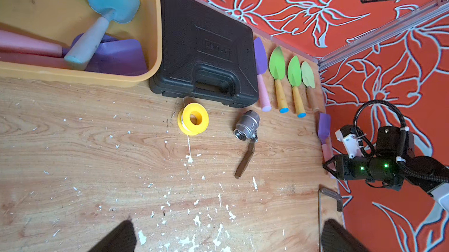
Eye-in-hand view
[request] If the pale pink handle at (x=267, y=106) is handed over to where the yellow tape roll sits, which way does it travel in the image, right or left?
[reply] Left
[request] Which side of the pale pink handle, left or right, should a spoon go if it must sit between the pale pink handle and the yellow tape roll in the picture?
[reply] Left
